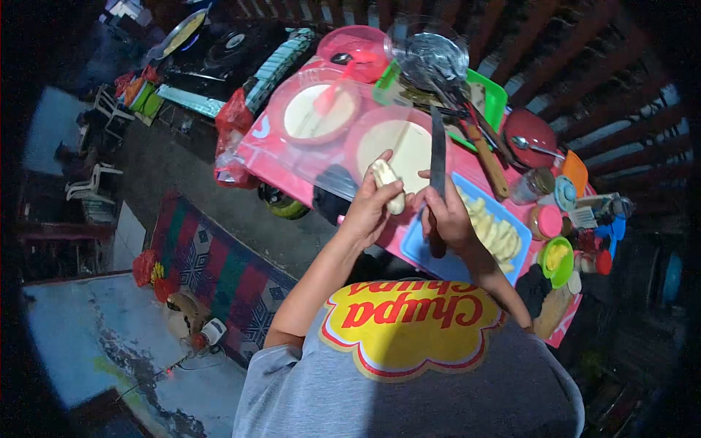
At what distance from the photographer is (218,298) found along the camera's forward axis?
1.323 m

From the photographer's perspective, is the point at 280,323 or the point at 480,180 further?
the point at 480,180

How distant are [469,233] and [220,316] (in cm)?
164.6

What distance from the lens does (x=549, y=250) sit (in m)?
0.451

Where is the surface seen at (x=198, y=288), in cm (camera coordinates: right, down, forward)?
(-121.4, 46.3, 133.5)

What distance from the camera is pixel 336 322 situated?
0.225 meters

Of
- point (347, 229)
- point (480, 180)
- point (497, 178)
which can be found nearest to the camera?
point (347, 229)

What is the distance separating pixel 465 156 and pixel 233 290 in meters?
1.524

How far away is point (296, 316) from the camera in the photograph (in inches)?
12.10

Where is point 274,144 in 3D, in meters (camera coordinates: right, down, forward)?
(-0.238, -0.234, 0.574)

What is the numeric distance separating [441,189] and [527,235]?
0.396m

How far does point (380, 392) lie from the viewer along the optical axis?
0.145 metres

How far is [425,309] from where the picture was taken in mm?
229

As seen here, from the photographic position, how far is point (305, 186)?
1.767 ft

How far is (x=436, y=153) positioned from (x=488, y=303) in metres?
0.199

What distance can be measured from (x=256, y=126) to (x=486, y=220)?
0.680 metres

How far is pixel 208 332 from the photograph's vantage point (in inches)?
47.31

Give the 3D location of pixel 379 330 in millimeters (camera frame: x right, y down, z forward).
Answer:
(21, 104, 209)

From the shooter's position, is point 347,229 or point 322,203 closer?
point 347,229

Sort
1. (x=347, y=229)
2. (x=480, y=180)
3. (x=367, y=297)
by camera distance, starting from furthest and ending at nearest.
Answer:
(x=480, y=180), (x=347, y=229), (x=367, y=297)

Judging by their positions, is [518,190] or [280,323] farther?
[518,190]

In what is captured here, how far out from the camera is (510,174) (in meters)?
0.537

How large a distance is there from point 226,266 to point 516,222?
1.589 m
